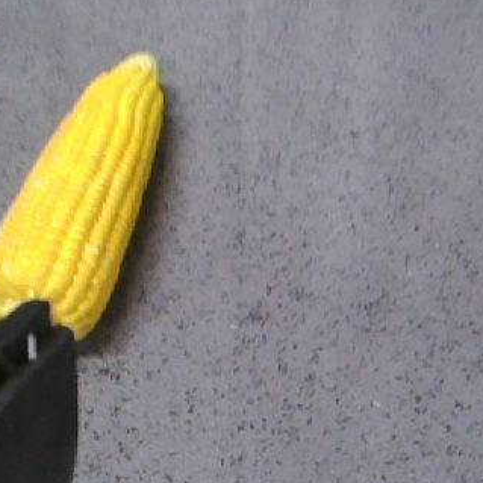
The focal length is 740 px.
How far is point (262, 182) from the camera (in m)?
0.381
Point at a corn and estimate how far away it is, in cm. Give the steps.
Pixel: (82, 199)
Endpoints: (28, 176), (140, 213)
Apparent size = √((140 - 28)² + (213 - 176)²) = 118 px
Actual size ≈ 5.0 cm
Distance = focal length × actual size / apparent size = 740 × 5.0 / 118 = 31.4 cm
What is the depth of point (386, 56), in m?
0.474
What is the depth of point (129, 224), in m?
0.320
